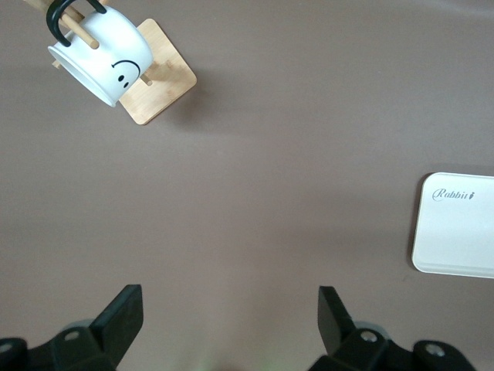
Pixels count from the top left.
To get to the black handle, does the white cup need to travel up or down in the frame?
up
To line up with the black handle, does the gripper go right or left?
left
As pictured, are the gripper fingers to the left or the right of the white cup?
right
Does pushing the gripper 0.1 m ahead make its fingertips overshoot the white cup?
no
